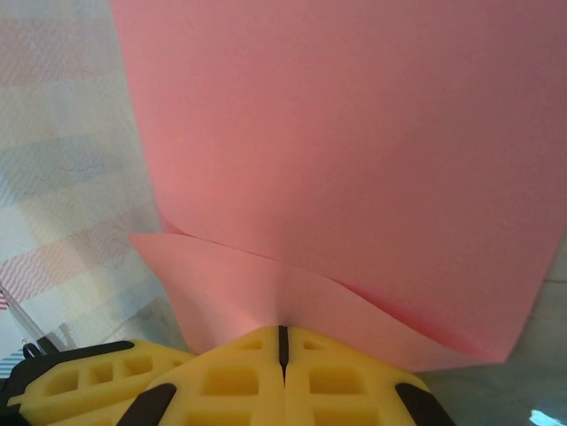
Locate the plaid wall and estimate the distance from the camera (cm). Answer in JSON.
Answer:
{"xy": [62, 133], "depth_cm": 14.1}

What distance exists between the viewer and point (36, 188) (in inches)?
7.79

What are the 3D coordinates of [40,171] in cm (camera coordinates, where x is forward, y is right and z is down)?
(18.0, -12.5, -2.2)

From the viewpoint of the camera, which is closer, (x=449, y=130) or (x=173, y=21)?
(x=449, y=130)

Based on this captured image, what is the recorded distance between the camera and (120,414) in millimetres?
105

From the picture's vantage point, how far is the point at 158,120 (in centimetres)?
9.4

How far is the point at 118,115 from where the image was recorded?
4.20 inches

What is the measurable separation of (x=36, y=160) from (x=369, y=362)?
0.188 meters

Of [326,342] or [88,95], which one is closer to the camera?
[326,342]

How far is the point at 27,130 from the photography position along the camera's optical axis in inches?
6.59

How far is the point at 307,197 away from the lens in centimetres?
7.0

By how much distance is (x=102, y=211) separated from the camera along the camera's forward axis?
145mm

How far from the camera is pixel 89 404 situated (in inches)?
4.29

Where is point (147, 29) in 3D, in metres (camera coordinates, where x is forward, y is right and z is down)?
(0.082, -0.031, -0.044)

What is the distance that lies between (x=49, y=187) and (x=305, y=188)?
0.555 feet

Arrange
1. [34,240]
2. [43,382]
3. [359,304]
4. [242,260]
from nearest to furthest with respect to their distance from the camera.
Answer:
1. [359,304]
2. [242,260]
3. [43,382]
4. [34,240]

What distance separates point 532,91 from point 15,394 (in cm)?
15.2

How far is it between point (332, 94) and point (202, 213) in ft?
0.175
